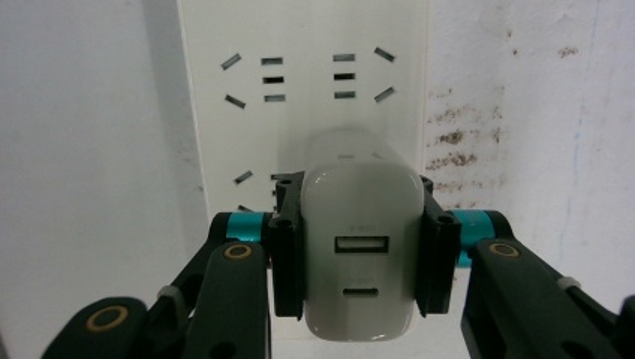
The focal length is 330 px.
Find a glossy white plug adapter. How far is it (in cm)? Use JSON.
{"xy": [363, 189], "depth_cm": 8.0}
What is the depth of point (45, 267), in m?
0.166
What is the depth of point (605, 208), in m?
0.161
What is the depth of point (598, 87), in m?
0.146
